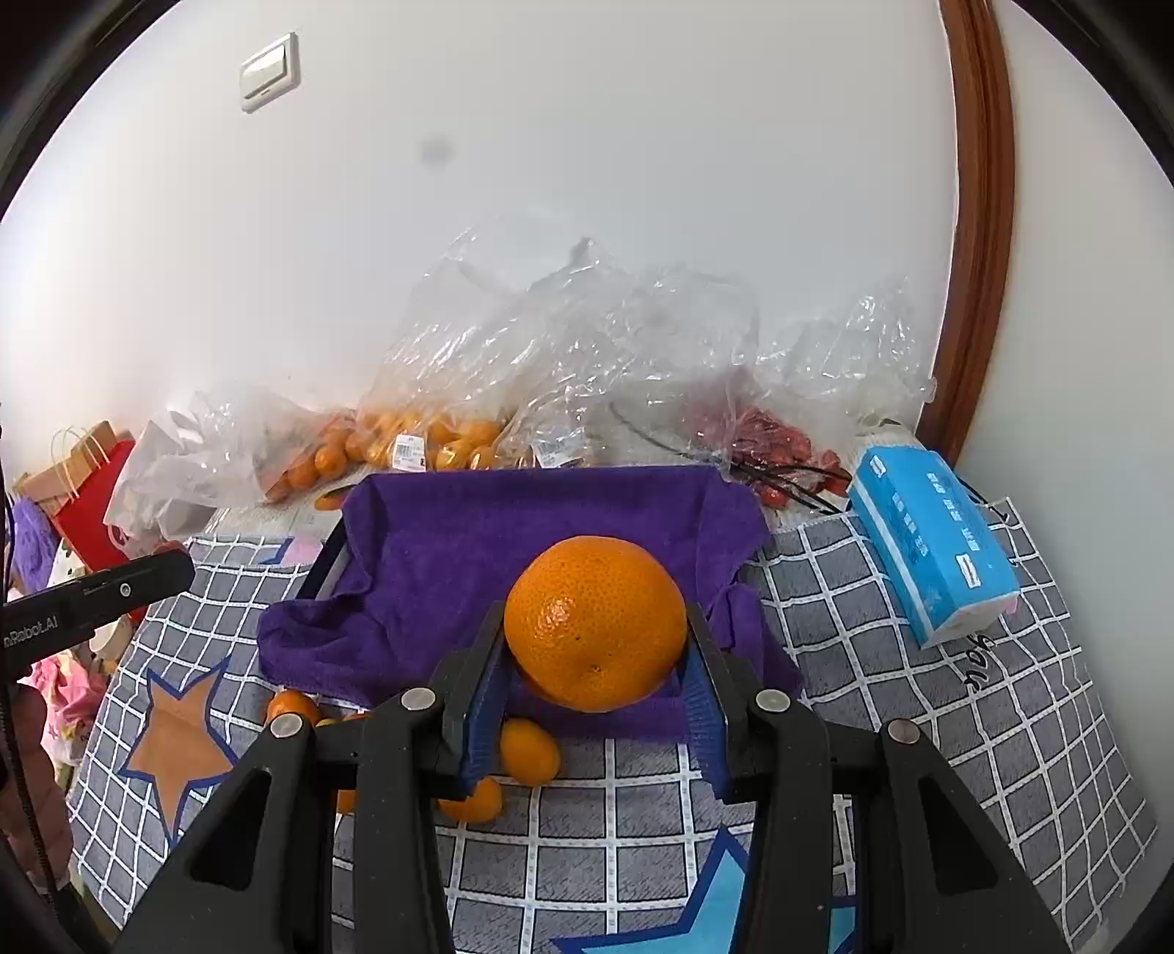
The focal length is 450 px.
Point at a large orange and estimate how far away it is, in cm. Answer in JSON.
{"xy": [593, 614], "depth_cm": 9.0}
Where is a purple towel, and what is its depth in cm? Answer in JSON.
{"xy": [438, 544], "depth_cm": 36.6}
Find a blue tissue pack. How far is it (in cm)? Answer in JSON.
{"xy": [952, 574], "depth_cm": 22.2}
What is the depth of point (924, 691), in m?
0.217
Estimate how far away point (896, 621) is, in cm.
25.7
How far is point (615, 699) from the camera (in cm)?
9.3
